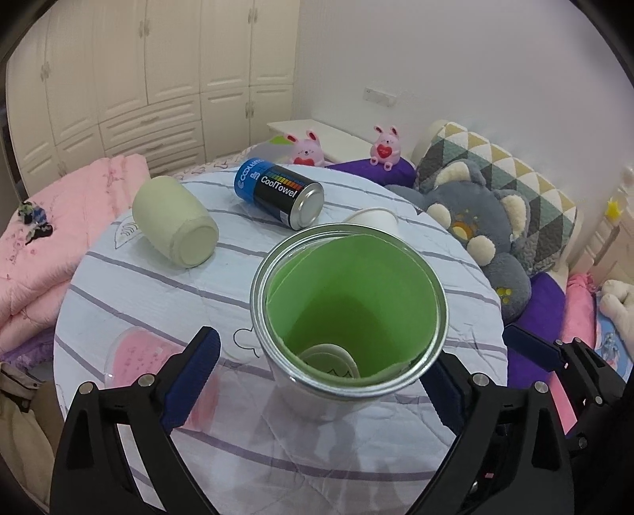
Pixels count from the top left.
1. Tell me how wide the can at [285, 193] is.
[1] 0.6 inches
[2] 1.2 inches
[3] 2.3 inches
3
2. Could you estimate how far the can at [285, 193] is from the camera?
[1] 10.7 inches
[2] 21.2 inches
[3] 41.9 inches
1
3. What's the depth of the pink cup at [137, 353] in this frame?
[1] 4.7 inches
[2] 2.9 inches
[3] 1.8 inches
1
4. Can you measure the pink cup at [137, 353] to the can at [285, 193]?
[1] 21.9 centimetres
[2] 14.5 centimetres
1
